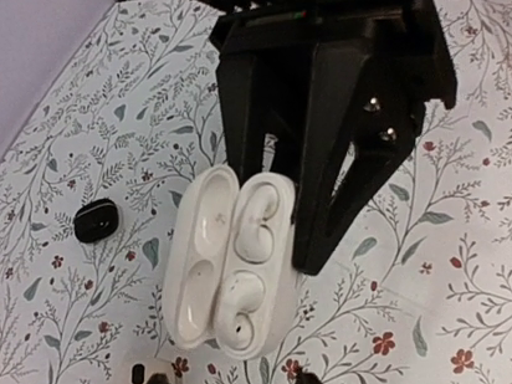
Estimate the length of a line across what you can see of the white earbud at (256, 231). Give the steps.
True size ≈ 2.6 cm
Edge pixels: (249, 261), (268, 186)
Size in the image = √((268 - 249)² + (261 - 186)²) = 77 px
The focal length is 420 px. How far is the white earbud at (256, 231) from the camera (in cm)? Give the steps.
Depth = focal length × true size / size in the image = 420 × 2.6 / 77 = 14.2 cm
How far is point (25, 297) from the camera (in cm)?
43.4
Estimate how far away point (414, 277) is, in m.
0.310
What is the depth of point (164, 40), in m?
0.619
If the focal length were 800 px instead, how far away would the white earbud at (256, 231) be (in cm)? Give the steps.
Depth = focal length × true size / size in the image = 800 × 2.6 / 77 = 27.0 cm
